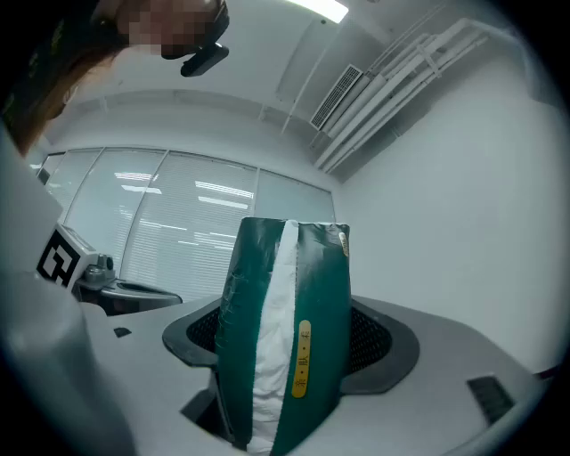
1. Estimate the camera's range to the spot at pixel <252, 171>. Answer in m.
1.439 m
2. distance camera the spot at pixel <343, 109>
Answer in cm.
122.1 cm
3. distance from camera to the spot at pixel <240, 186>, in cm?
131.4 cm
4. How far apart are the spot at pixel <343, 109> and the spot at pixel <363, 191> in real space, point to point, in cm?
106.8 cm
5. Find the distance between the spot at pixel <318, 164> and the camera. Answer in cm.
189.2 cm
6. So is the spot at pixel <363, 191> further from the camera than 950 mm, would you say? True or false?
True
